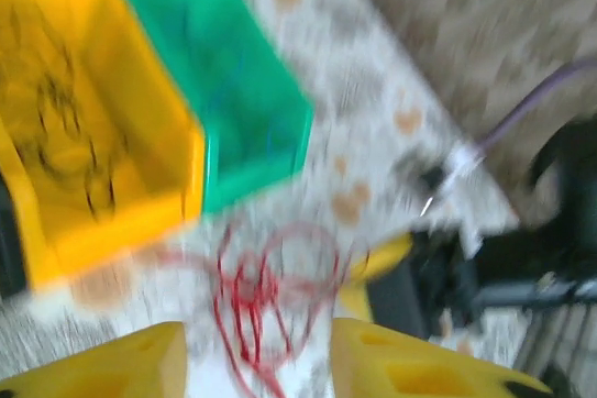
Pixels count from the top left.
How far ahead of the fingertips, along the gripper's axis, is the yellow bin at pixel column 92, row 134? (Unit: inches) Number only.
9.3
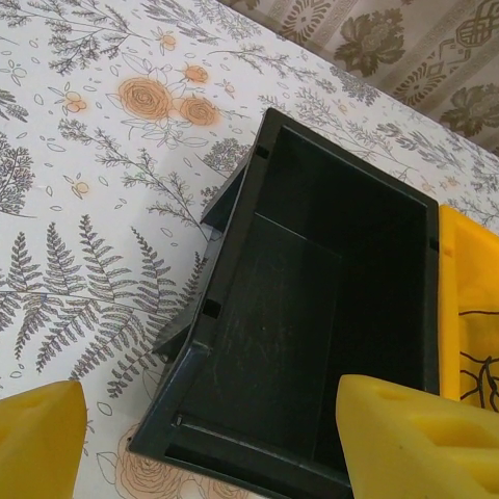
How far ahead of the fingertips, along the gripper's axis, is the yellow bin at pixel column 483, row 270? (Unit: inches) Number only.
6.5
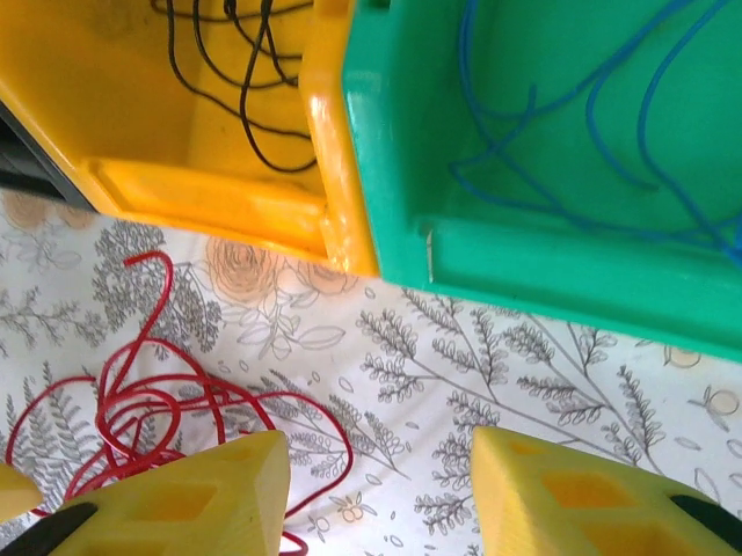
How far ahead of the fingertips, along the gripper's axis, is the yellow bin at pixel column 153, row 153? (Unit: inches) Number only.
4.6
